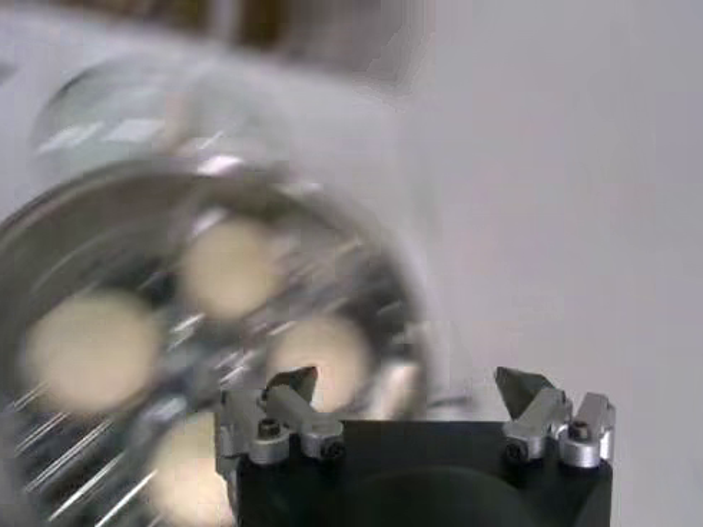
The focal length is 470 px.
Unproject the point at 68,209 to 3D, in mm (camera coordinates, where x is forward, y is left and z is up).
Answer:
(328, 190, 36)

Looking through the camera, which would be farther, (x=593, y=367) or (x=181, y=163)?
(x=593, y=367)

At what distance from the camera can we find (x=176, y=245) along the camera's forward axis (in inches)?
15.64

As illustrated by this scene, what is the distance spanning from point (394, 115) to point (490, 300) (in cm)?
39.5

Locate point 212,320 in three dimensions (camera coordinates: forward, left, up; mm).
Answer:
(377, 108, -45)

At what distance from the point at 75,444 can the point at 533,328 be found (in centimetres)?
41.1

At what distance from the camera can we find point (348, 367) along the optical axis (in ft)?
1.17

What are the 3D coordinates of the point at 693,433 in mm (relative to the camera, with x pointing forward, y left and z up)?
(321, -250, -124)

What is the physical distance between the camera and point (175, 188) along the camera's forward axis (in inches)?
14.96

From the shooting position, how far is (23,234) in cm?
30.5

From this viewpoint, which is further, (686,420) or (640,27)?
(640,27)

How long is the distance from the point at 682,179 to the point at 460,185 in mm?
316

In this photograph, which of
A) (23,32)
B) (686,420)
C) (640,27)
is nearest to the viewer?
(686,420)

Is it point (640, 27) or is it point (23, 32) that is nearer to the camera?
point (640, 27)

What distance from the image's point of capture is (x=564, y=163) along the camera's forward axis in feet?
1.49

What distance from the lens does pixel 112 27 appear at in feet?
2.26

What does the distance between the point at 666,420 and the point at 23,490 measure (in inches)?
17.35

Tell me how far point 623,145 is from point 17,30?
2.424ft

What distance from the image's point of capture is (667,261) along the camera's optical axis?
1.135ft

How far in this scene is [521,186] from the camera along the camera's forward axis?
1.689 feet

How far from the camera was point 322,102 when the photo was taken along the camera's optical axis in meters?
0.76

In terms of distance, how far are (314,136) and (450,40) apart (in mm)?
246

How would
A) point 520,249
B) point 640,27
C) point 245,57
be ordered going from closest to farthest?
point 640,27 < point 520,249 < point 245,57
